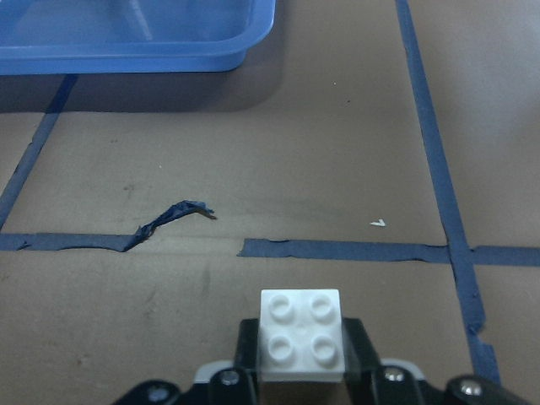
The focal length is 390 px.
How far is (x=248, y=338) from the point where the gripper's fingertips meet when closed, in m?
0.03

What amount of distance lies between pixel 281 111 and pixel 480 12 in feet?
0.61

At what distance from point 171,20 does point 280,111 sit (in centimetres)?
13.7

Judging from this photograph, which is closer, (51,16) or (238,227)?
(238,227)

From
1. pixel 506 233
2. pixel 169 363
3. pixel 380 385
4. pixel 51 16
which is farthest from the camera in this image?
pixel 51 16

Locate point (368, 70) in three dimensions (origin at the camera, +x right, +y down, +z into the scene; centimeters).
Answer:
(6.6, -9.1, 26.9)

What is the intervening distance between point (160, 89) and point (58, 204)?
0.335ft

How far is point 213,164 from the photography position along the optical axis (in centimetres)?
22.9

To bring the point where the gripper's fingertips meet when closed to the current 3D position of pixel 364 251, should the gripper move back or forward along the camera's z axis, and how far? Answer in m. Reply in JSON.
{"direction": "forward", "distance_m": 0.033}

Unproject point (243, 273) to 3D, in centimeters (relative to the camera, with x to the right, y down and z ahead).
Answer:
(-1.4, 3.4, 18.9)

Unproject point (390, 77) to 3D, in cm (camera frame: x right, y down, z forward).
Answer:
(8.0, -8.4, 26.4)

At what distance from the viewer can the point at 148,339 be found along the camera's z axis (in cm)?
17.4

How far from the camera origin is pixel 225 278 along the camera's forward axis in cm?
18.8

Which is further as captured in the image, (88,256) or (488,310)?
(88,256)

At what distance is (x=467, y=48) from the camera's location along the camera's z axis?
0.28m

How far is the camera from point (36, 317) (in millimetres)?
182

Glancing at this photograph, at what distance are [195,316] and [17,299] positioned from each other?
0.288ft

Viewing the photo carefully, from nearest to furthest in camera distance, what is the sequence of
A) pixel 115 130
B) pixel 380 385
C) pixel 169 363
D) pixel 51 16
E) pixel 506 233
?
1. pixel 380 385
2. pixel 169 363
3. pixel 506 233
4. pixel 115 130
5. pixel 51 16

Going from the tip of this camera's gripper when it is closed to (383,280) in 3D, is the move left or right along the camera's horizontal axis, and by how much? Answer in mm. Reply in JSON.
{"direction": "right", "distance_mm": 41}

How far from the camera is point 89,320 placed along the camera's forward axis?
0.591 ft

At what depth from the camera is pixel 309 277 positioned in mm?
187

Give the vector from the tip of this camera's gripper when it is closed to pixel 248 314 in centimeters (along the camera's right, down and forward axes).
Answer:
(-2.2, -0.7, 1.8)

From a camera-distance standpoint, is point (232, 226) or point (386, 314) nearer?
point (386, 314)

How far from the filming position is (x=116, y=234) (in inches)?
8.05

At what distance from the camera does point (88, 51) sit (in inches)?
9.53
